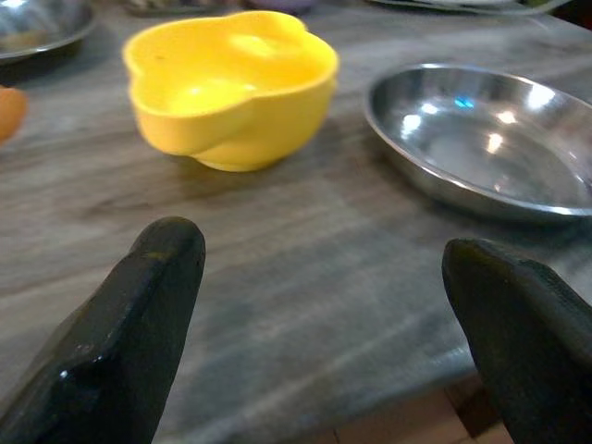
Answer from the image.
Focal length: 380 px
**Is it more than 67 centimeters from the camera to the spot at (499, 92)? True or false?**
False

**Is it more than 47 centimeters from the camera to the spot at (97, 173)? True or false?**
False

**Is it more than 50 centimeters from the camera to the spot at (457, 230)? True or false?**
False

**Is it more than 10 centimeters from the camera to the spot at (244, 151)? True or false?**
True

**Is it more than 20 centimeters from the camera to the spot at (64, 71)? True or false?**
True

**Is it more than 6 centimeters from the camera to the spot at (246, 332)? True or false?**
True

